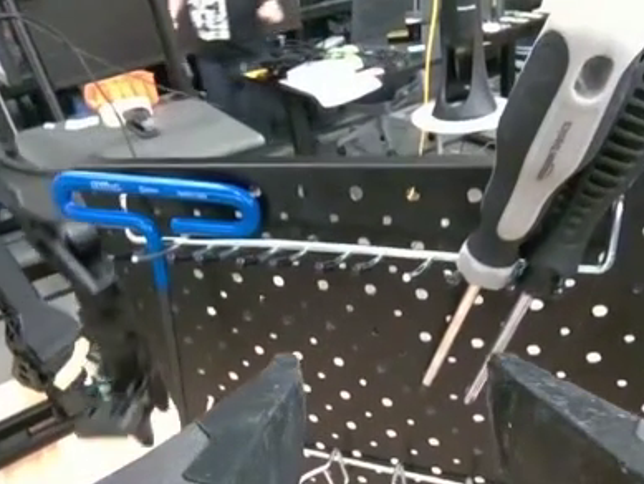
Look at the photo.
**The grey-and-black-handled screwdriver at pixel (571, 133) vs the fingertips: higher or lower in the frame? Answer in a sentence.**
The grey-and-black-handled screwdriver at pixel (571, 133) is higher in the frame.

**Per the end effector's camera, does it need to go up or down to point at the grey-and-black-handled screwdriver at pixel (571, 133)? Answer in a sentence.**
Pointing the TCP at the grey-and-black-handled screwdriver at pixel (571, 133) means moving it in the image up.

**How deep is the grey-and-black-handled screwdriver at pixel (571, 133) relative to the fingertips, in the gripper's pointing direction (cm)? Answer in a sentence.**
For the fingertips to be even with the grey-and-black-handled screwdriver at pixel (571, 133), the arm must advance 6.6 centimetres.

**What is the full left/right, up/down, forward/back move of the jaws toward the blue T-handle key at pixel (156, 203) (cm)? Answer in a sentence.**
To land the fingertips on the blue T-handle key at pixel (156, 203), translate the gripper 10.6 centimetres to the left, 0.1 centimetres up and 16.3 centimetres forward.

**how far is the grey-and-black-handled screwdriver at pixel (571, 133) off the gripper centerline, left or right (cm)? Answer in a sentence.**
Taken left-right from the claw, the grey-and-black-handled screwdriver at pixel (571, 133) is located 5.5 centimetres to the right.

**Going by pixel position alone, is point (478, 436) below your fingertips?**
Yes.

